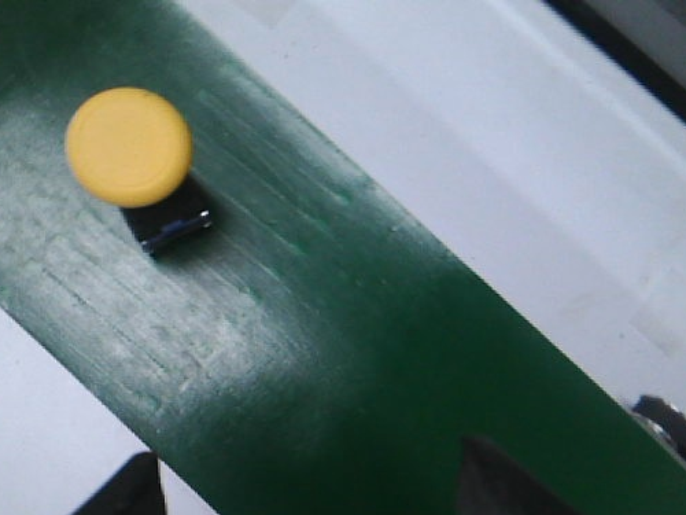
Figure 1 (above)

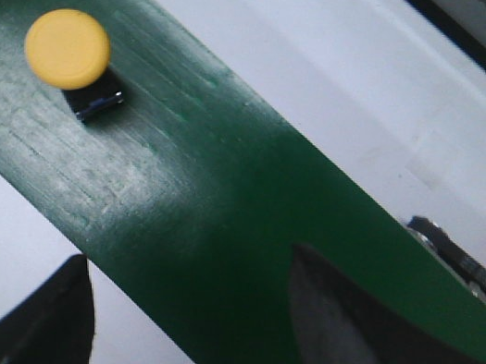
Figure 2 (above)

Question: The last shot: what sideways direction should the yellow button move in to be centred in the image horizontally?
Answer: right

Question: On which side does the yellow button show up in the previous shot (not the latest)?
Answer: left

